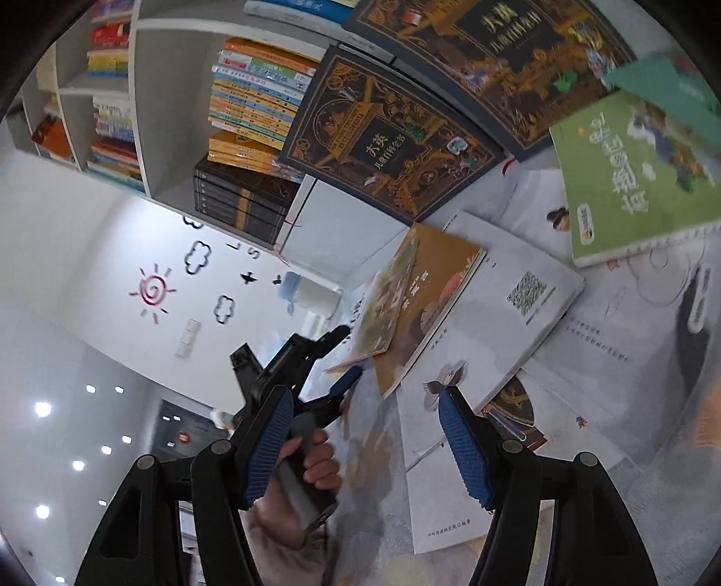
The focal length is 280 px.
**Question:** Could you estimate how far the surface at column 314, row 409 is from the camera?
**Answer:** About 0.337 meters

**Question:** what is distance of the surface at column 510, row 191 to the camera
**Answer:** About 0.231 meters

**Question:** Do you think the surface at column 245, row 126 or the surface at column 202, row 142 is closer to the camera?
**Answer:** The surface at column 245, row 126

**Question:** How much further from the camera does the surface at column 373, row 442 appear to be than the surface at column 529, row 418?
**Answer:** About 0.139 meters

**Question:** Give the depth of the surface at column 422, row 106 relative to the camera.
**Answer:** About 0.231 meters

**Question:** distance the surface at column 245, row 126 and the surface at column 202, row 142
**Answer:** About 0.372 meters

